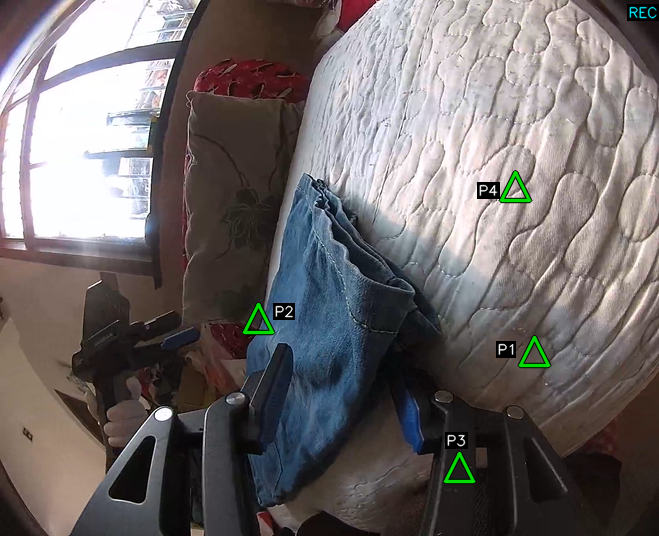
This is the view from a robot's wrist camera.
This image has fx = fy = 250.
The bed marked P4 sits 2.4in from the camera.
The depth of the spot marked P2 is 28.4in.
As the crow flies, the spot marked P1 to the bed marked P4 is 2.1in.
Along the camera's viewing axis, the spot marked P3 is 1.8in out.
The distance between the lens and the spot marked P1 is 2.5in.
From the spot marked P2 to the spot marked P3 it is 28.6in.
